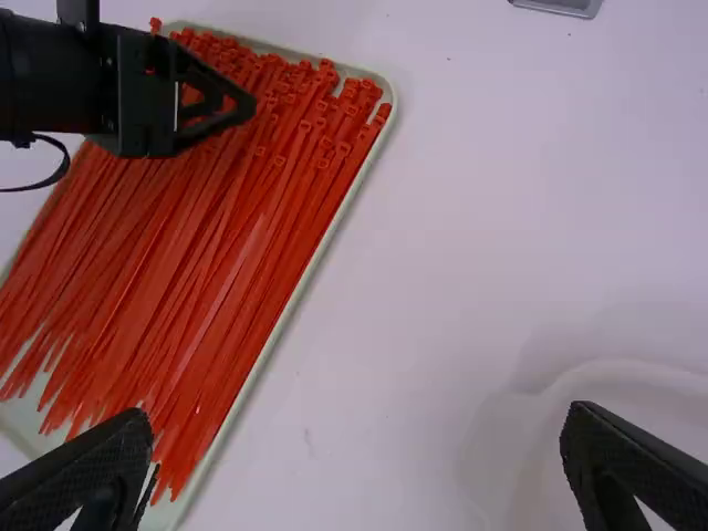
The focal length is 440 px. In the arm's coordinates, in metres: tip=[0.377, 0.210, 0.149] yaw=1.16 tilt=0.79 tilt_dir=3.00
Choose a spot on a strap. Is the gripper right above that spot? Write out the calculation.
Strap: pixel (60, 172)
Spot straight below the gripper: (439, 414)
Error right in the image ≈ -0.322 m
Error up in the image ≈ 0.208 m
Image right, in the arm's axes = (cos(yaw), sin(yaw)) = (cos(1.16), sin(1.16)) = (0.399, 0.917)
Image up, in the arm's axes = (-sin(yaw), cos(yaw)) = (-0.917, 0.399)
Move = error right × image right + error up × image up = -0.322 × (0.399, 0.917) + 0.208 × (-0.917, 0.399) = (-0.319, -0.212) m
New position = tip + move = (0.377, 0.210) + (-0.319, -0.212) = (0.058, -0.002) m
Length of the move = √((-0.319)² + (-0.212)²) = 0.383 m
Lined up (within 0.02 m)? 0.383 ≥ 0.02, so no
